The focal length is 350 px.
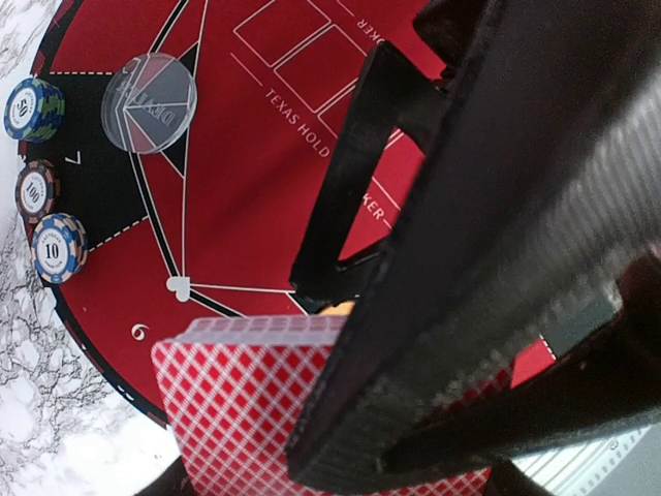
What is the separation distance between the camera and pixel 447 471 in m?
0.048

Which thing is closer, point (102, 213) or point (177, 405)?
point (177, 405)

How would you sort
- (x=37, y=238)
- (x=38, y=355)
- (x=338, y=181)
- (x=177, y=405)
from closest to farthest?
1. (x=177, y=405)
2. (x=338, y=181)
3. (x=37, y=238)
4. (x=38, y=355)

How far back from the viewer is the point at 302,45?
171mm

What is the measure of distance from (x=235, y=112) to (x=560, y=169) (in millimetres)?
185

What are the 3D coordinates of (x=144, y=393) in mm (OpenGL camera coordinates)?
(-129, -93, -197)

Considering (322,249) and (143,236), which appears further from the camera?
(143,236)

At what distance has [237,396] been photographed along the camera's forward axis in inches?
2.10

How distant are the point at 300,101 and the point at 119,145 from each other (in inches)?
4.19

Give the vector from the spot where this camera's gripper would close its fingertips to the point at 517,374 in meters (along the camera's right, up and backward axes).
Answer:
(0.123, -0.029, -0.115)

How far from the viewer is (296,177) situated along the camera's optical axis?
7.19 inches

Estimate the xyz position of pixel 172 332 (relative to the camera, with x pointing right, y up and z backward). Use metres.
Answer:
(-0.099, -0.047, -0.192)

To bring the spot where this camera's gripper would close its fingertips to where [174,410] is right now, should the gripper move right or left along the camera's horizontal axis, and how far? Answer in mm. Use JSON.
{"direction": "left", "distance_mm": 31}

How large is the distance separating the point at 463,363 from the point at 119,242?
209mm

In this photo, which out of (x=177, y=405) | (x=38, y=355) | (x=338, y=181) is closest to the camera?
(x=177, y=405)

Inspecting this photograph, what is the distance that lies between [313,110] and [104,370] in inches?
8.47

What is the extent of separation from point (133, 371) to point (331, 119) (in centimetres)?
19.9

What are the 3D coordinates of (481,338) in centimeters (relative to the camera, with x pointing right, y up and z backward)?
(1.2, -0.7, -2.7)

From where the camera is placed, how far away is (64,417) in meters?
0.200

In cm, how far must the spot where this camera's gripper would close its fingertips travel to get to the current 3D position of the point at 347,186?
7.2

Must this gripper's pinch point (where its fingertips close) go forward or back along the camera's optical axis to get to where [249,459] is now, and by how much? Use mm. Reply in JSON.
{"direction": "back", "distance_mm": 36}

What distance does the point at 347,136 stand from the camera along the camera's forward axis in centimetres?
8.8

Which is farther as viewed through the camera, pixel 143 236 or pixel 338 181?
pixel 143 236

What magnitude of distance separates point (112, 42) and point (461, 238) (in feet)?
0.803

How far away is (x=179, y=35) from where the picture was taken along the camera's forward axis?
16.6 cm

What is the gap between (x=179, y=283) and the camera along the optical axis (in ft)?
0.616

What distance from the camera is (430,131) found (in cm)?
9.1
